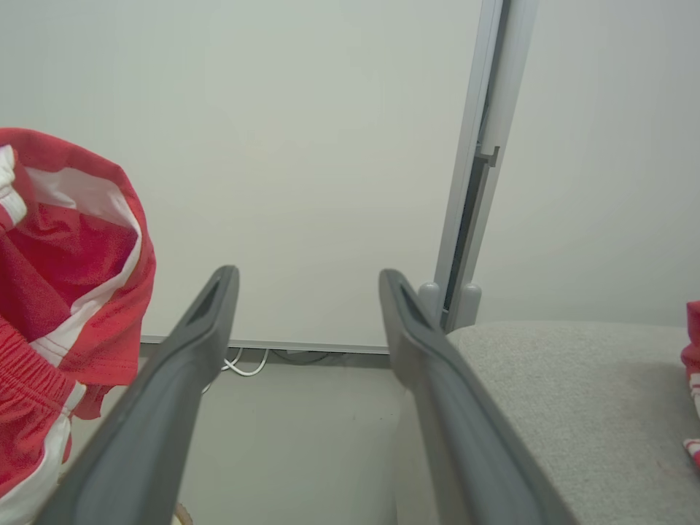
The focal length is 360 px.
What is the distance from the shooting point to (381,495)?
23.02 inches

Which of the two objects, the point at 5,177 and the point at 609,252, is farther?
the point at 609,252

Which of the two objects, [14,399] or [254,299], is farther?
[254,299]

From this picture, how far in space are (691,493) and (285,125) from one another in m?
0.608

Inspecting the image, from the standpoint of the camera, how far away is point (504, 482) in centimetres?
5.6

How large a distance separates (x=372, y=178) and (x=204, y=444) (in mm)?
569

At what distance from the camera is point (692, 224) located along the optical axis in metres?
0.694

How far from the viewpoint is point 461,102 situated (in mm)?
583

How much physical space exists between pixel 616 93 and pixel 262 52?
562 mm

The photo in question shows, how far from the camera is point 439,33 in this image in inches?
21.13

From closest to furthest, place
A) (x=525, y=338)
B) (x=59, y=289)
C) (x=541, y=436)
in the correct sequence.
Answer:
1. (x=59, y=289)
2. (x=541, y=436)
3. (x=525, y=338)

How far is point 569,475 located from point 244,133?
1.939 ft

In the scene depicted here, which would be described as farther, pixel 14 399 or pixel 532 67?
pixel 532 67

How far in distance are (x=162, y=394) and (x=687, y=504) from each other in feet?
1.055

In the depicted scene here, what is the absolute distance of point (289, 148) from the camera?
0.598 m

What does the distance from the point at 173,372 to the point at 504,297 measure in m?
0.767

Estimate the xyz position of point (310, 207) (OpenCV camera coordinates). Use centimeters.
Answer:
(-7.4, -10.1, 64.7)

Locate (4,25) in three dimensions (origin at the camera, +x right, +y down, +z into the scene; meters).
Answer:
(-0.552, -0.383, 0.483)

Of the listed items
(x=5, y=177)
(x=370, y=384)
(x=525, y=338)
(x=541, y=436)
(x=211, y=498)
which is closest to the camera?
(x=5, y=177)

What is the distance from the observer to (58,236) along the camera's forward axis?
6.89 inches

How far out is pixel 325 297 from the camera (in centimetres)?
73.4

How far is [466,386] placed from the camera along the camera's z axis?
0.232 ft

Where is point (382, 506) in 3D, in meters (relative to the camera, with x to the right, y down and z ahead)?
(0.051, 0.389, 0.570)
